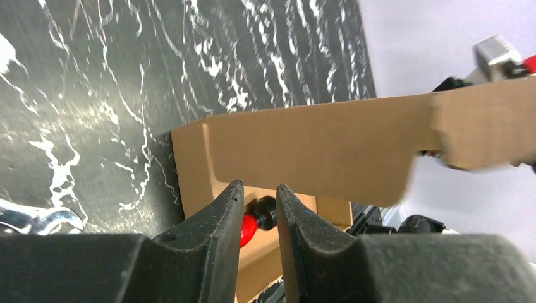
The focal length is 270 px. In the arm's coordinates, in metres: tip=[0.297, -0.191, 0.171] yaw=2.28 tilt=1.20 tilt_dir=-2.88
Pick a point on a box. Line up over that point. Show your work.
Box: at (316, 145)
Spot straight below the gripper: (134, 186)
Error right in the image ≈ 0.046 m
Error up in the image ≈ 0.026 m
Image right, in the arm's axes = (cos(yaw), sin(yaw)) = (cos(2.28), sin(2.28)) = (-0.651, 0.759)
Image up, in the arm's axes = (-sin(yaw), cos(yaw)) = (-0.759, -0.651)
Move = error right × image right + error up × image up = 0.046 × (-0.651, 0.759) + 0.026 × (-0.759, -0.651) = (-0.050, 0.018) m
New position = tip + move = (0.297, -0.191) + (-0.050, 0.018) = (0.247, -0.173) m
Distance to move = √((-0.050)² + 0.018²) = 0.053 m
Lined up before the move (within 0.02 m)? 0.053 ≥ 0.02, so no
